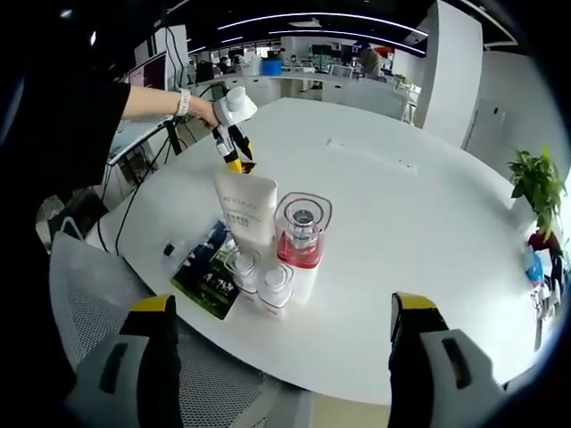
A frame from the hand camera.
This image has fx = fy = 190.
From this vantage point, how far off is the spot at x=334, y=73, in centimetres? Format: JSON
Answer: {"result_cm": 251.6}
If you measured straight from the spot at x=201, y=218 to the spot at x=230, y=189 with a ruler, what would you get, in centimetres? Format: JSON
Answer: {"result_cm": 24.1}
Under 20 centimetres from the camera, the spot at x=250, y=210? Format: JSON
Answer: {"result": true}
